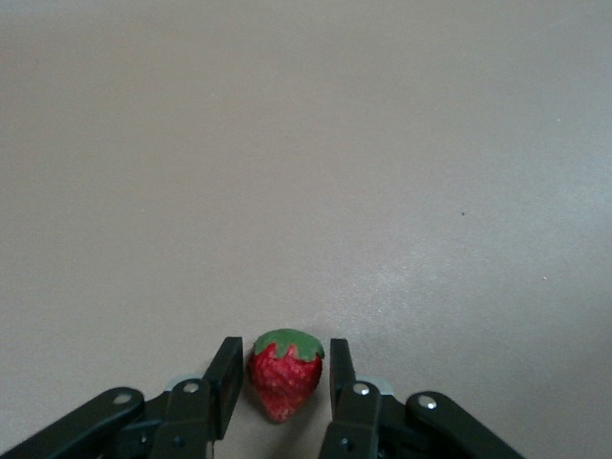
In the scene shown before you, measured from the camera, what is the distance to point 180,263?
0.596 ft

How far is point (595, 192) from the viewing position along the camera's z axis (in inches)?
9.55

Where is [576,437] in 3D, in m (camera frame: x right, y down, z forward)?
(0.125, 0.097, 0.169)

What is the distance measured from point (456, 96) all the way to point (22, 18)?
0.291 metres

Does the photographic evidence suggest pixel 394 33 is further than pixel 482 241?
Yes

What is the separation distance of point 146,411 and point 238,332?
6.3cm

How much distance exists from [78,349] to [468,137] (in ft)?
0.826

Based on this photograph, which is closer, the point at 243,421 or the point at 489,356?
the point at 243,421

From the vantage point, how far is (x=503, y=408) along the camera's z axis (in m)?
0.171

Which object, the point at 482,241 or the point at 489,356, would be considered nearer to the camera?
the point at 489,356

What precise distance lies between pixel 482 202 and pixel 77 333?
22.5cm

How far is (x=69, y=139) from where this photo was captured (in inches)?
8.04

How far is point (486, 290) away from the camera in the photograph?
0.198 m

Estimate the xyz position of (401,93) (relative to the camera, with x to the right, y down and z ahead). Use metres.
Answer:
(0.066, -0.094, 0.257)

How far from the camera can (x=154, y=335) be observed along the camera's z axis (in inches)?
6.51

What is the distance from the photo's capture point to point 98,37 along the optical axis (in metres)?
0.241

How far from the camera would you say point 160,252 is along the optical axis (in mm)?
183

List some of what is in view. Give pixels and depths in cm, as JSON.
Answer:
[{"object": "strawberry", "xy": [284, 371], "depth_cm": 14.1}]
